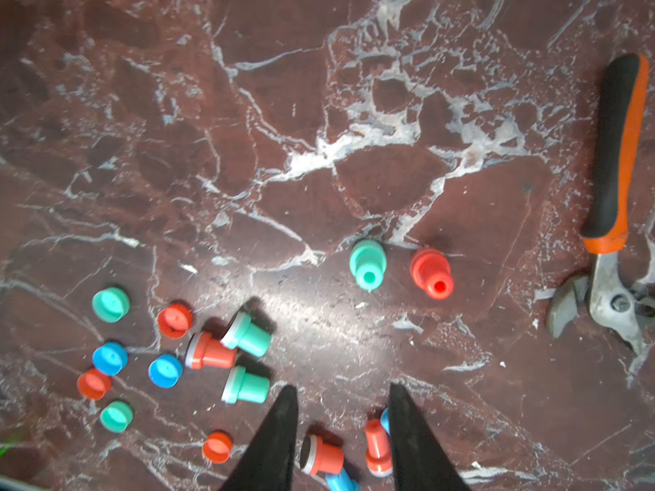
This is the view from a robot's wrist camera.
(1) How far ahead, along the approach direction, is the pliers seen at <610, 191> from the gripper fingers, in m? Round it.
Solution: ~0.10 metres
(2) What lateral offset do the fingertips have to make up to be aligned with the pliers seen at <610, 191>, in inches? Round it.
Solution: right: 7 inches
